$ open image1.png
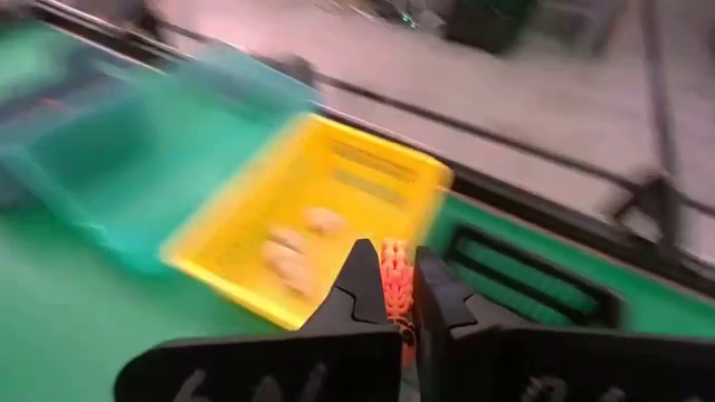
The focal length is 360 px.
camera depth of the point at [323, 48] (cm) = 202
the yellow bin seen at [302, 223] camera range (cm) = 28
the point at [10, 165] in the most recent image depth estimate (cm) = 25
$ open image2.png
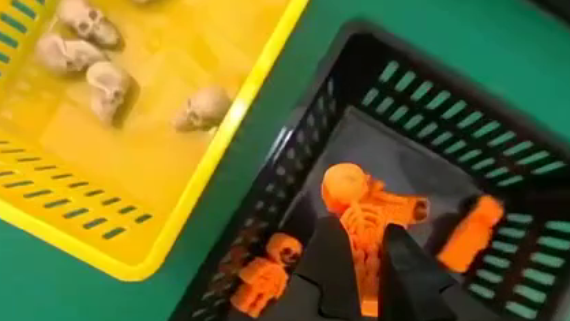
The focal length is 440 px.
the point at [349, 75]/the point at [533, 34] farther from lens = point at [533, 34]
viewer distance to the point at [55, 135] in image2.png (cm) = 19
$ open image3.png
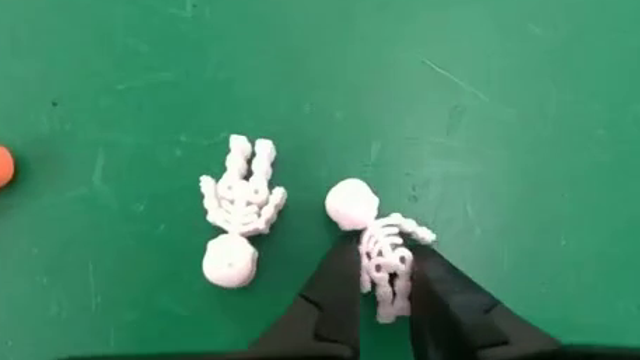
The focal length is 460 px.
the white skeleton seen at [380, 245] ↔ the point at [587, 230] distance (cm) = 5
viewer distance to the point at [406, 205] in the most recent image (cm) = 11
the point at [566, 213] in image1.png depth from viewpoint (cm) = 29
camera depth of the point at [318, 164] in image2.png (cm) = 20
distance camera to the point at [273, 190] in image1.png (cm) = 26
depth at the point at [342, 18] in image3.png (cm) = 12
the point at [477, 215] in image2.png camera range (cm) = 19
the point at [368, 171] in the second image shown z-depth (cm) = 20
